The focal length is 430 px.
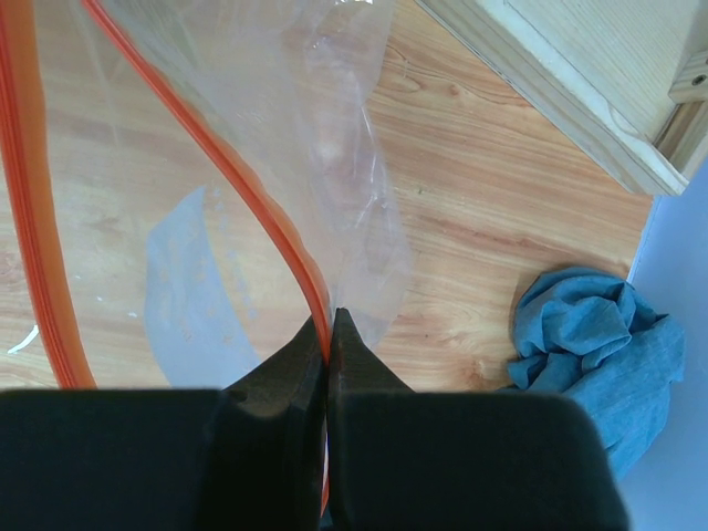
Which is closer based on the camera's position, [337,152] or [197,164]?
[197,164]

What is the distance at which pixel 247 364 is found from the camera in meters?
0.363

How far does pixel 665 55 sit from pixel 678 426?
0.378 m

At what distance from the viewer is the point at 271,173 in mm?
341

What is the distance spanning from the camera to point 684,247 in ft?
1.533

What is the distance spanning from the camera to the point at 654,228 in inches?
18.31

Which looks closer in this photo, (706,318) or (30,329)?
(30,329)

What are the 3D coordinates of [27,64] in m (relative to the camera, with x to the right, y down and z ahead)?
(-0.210, -0.129, 0.277)

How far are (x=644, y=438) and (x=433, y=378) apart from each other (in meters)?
0.215

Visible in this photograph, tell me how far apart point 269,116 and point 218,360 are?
200mm

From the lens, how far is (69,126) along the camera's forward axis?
0.953 feet

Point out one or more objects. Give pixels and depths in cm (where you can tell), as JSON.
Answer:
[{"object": "blue cloth", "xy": [597, 343], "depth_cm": 38.0}, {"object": "zipper", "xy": [266, 210]}]

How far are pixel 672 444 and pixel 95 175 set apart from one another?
1.976 feet

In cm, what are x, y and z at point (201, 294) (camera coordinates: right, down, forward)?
(-11.8, 2.5, 34.0)

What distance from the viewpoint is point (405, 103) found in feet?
1.164

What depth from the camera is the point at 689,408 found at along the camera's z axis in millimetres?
442

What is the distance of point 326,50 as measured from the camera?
33.0cm

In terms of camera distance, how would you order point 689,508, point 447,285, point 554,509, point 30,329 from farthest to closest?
point 689,508, point 447,285, point 30,329, point 554,509
